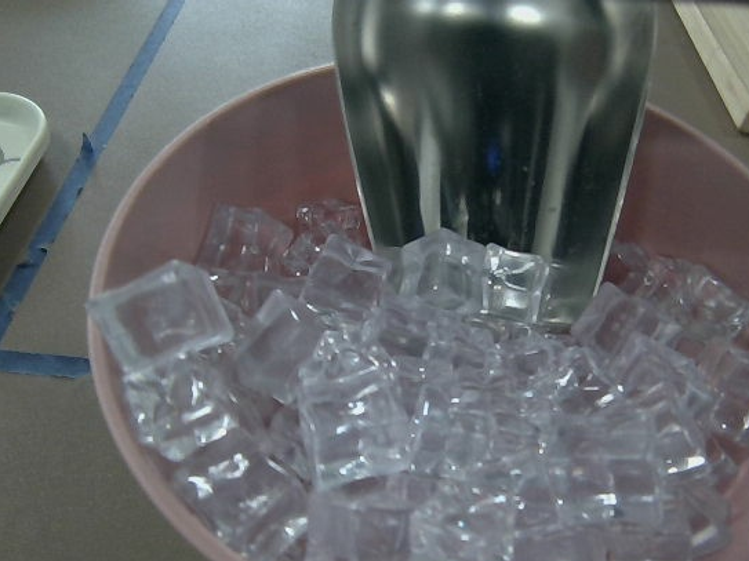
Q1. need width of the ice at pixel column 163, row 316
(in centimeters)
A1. Around 2.4 centimeters

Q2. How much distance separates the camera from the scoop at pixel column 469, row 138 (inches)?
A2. Around 8.2 inches

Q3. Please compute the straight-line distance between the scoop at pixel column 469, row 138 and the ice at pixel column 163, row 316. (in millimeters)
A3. Around 110 millimeters

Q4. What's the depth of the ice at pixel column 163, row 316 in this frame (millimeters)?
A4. Around 175 millimeters

